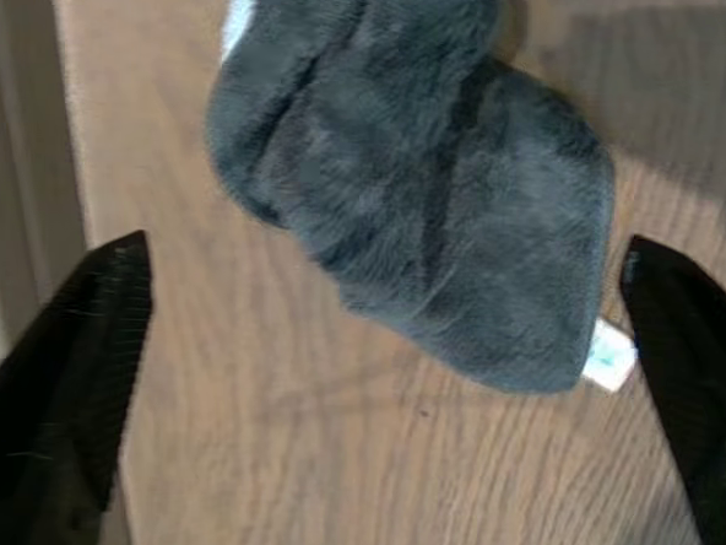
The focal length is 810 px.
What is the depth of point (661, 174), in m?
0.243
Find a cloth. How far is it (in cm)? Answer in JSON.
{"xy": [405, 141], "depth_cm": 18.9}
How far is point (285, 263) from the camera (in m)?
0.315
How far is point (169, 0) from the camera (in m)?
0.273
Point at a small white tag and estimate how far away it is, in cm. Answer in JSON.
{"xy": [610, 356], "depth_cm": 28.2}
